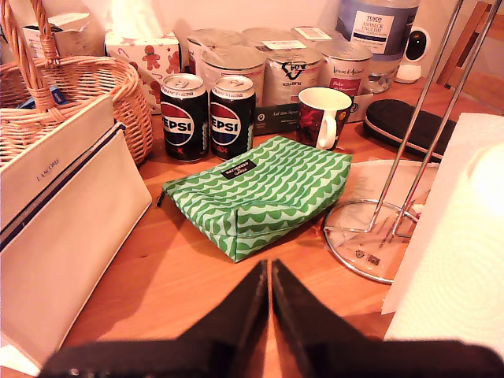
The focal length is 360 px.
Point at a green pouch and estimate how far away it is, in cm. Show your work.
Position in the image: (260, 190)
Endpoints: (193, 225), (351, 159)
Apparent size = sqrt((351 - 193)^2 + (225 - 159)^2) = 171 px
Actual size: about 21.9 cm
Depth = focal length * actual size / apparent size = 360 * 21.9 / 171 = 46.1 cm
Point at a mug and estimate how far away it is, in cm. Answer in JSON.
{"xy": [323, 114], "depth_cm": 53.5}
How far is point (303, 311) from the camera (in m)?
0.093
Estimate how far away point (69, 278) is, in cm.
30.6
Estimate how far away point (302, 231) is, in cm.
43.0
